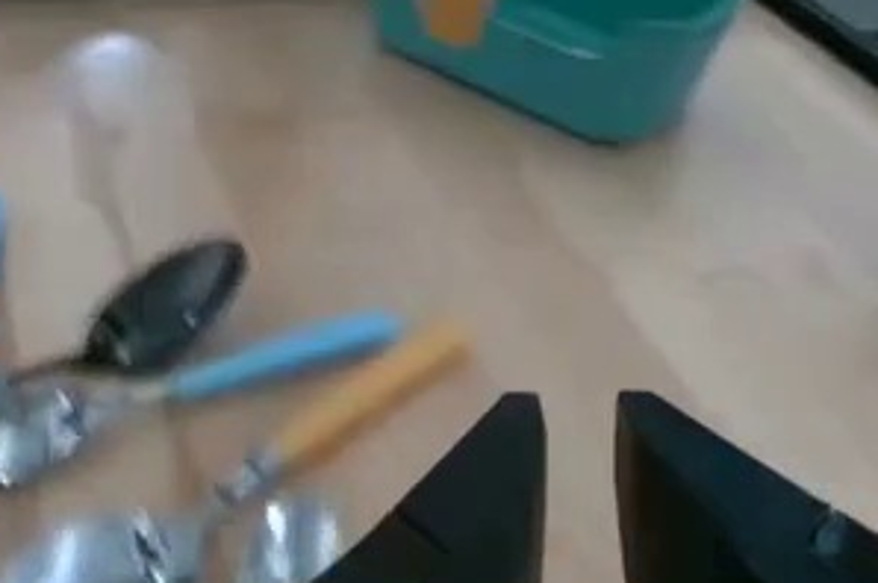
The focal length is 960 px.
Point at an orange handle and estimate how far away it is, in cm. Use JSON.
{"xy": [396, 375], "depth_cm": 34.4}
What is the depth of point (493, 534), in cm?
7.1
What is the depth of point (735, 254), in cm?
45.5
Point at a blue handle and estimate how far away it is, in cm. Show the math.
Location: (343, 337)
Edge pixels: (165, 388), (403, 321)
Size in pixels = sqrt((403 - 165)**2 + (388 - 321)**2) = 247 px
True size ~ 8.9 cm
Distance from the camera = focal length * true size / size in pixels = 960 * 8.9 / 247 = 34.6 cm
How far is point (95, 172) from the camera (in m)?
0.415
